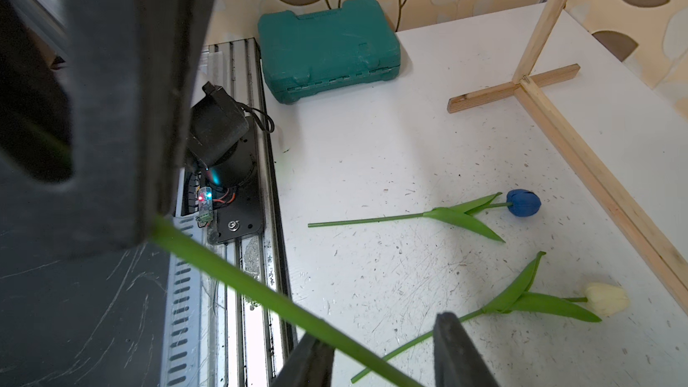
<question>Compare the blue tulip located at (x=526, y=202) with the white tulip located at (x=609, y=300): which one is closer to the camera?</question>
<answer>The white tulip</answer>
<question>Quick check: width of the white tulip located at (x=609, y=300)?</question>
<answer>4 cm</answer>
